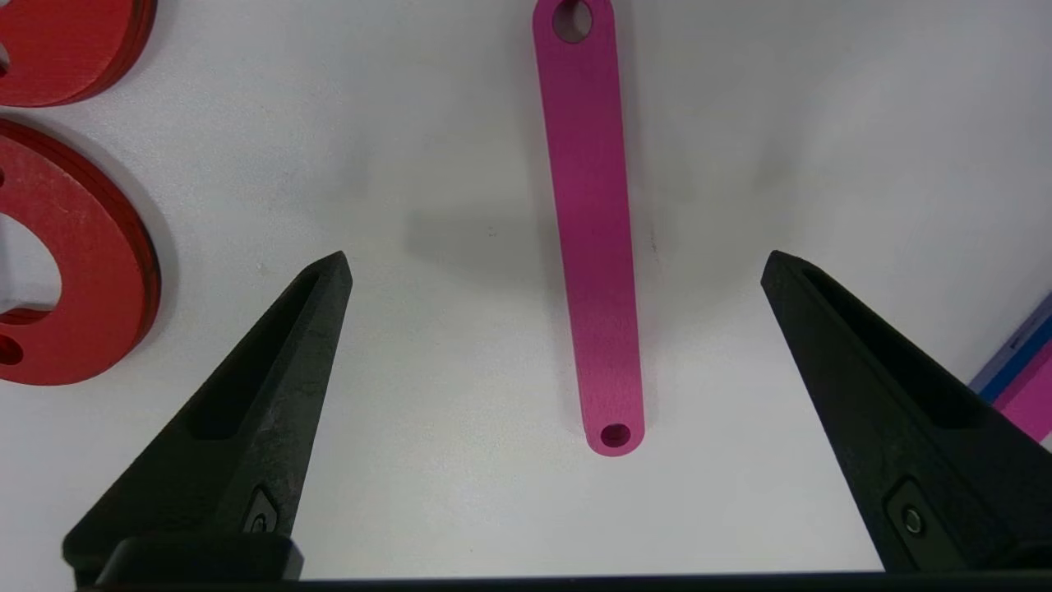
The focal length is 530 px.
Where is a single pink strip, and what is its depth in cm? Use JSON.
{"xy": [591, 222], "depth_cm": 13.4}
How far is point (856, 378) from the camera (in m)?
0.09
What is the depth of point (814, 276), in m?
0.11
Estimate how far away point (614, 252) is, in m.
0.14
